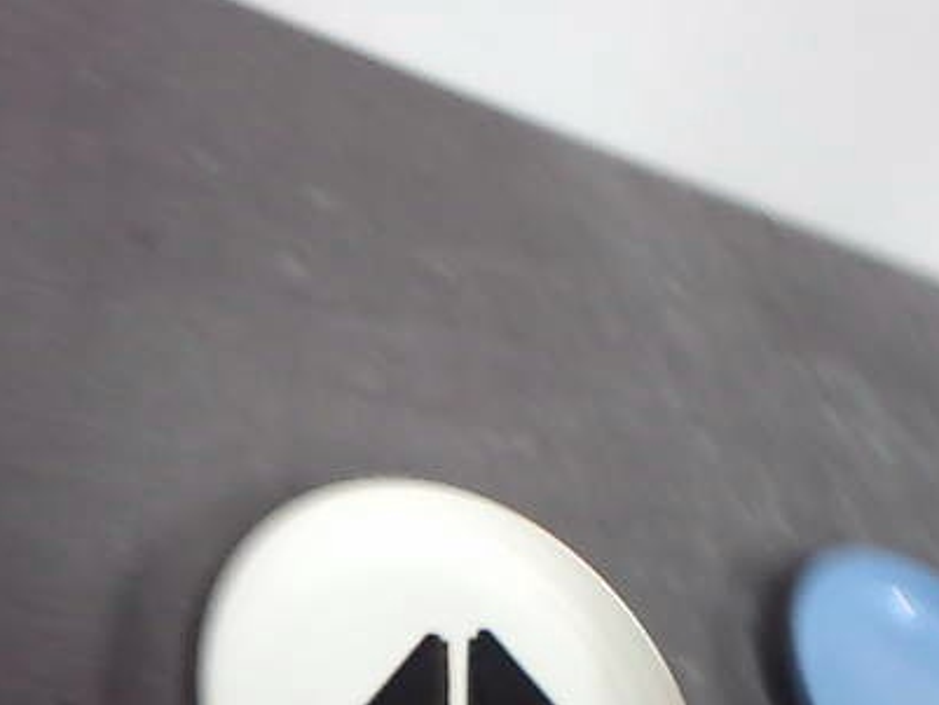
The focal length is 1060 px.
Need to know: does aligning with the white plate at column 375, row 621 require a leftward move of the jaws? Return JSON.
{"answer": true}
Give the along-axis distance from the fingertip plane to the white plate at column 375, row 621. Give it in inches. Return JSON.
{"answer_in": 10.2}
